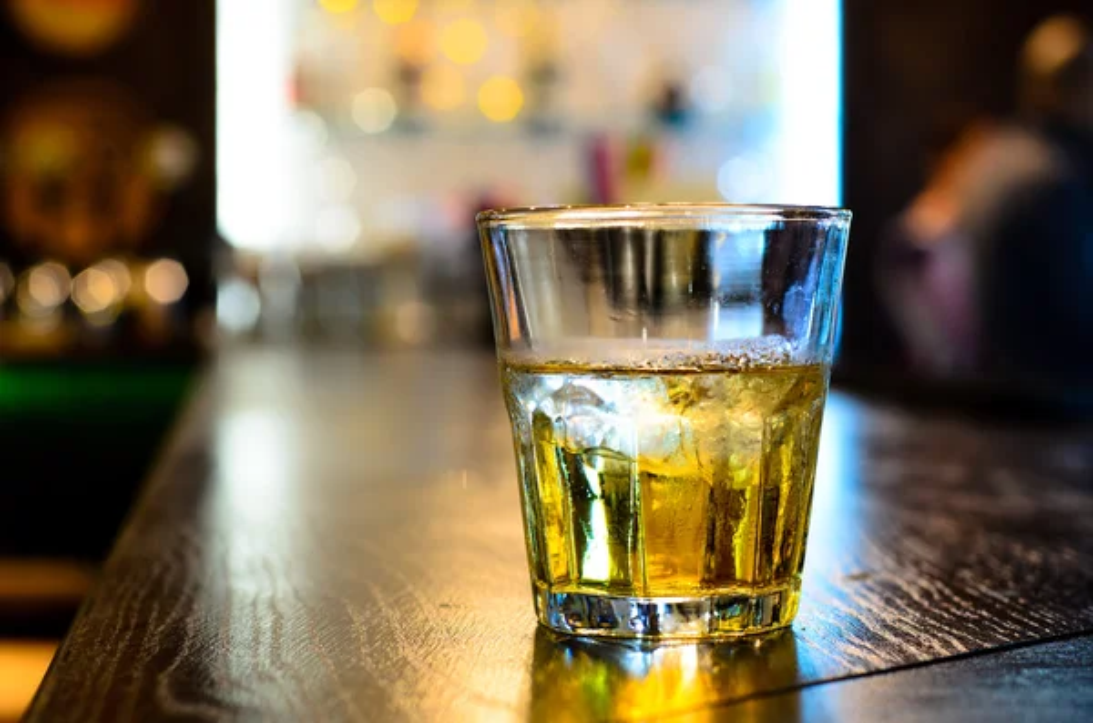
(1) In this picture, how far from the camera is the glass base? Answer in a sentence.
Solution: From the lens, the glass base is about 48.2 centimeters away.
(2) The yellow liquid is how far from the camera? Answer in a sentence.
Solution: The distance from the camera to the yellow liquid is 49.5 centimeters.
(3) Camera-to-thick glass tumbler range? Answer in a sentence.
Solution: The thick glass tumbler sits 49.6 centimeters from the camera.
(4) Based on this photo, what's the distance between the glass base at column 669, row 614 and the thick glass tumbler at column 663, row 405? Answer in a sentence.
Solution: The estimated distance from the thick glass tumbler at column 663, row 405 to the glass base at column 669, row 614 is 4.8 centimeters.
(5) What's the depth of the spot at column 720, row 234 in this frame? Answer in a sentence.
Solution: From the lens, the spot at column 720, row 234 is about 48.7 centimeters away.
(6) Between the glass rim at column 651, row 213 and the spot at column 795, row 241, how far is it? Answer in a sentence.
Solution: The real-world distance between the spot at column 795, row 241 and the glass rim at column 651, row 213 is approximately 3.5 centimeters.
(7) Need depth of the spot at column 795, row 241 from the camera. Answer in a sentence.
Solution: Looking through the camera, the spot at column 795, row 241 is about 49.3 centimeters away.
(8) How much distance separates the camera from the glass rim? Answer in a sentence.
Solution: The range from the camera to the glass rim is 48.4 centimeters.
